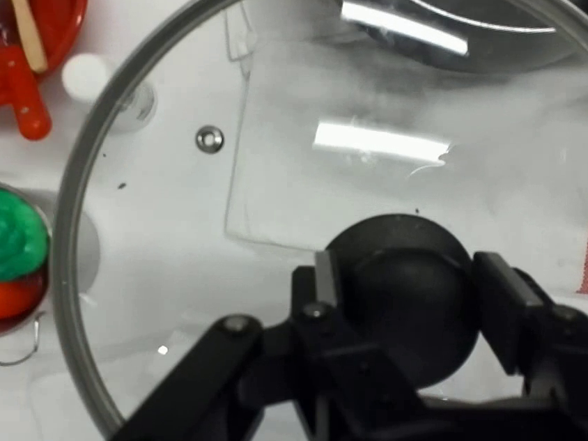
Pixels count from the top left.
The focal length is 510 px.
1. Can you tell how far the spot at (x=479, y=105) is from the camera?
36 centimetres.
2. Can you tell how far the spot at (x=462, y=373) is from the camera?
36 centimetres.
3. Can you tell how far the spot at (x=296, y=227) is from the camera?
38 centimetres.
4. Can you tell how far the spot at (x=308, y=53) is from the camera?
38 centimetres.
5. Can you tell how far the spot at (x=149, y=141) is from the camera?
39 centimetres.
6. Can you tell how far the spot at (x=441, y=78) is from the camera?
37 centimetres.
